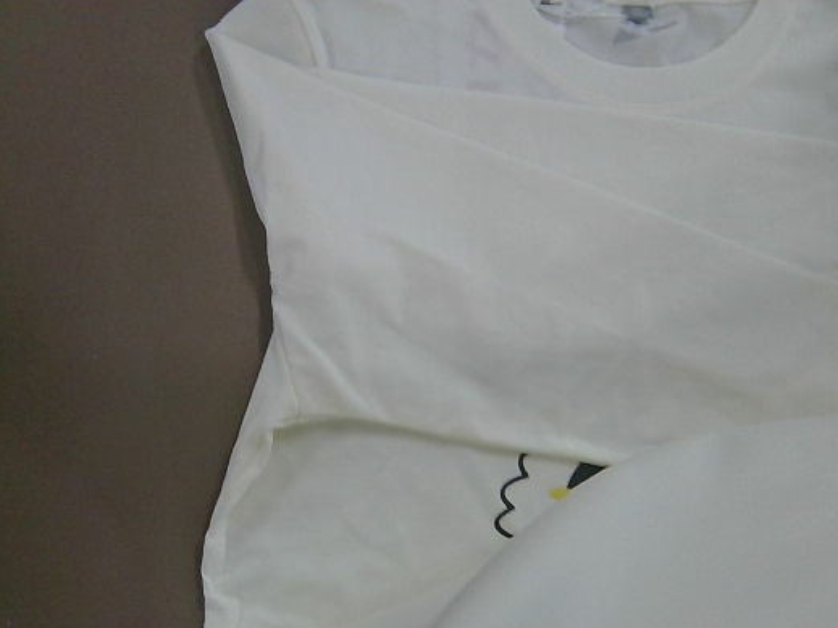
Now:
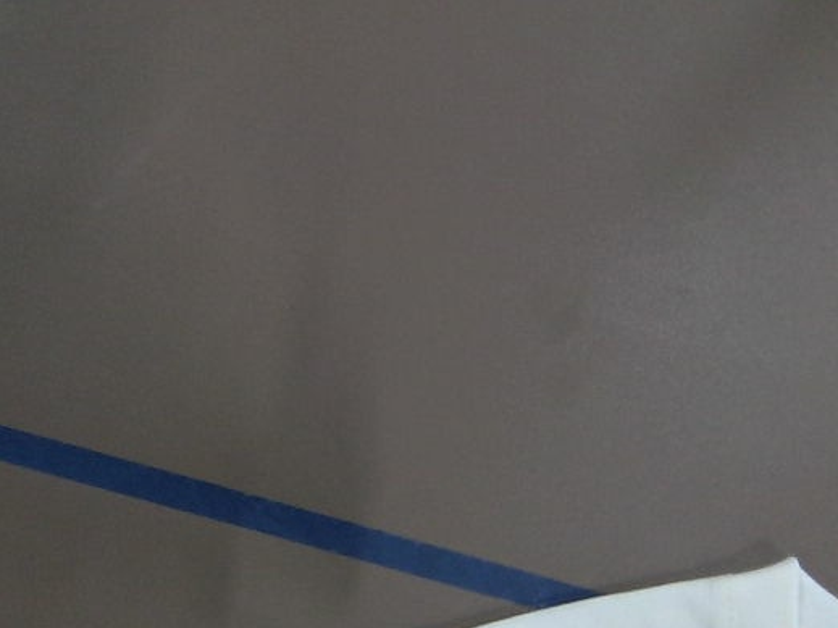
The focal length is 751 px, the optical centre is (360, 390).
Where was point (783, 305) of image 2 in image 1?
out of view
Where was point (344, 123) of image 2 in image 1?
out of view
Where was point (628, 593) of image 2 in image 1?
out of view
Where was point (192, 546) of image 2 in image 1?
out of view
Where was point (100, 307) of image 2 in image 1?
out of view
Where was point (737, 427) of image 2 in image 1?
out of view
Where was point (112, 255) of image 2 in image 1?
out of view
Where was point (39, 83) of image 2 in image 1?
out of view
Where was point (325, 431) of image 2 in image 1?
out of view
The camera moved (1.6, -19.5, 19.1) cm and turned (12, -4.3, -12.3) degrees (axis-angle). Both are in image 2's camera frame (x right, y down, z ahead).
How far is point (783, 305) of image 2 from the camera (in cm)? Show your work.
Same point in image 1: out of view, so can't triangulate
Depth ≈ 25.9 cm
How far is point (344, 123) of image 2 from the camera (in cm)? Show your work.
Same point in image 1: out of view, so can't triangulate
Depth ≈ 25.7 cm
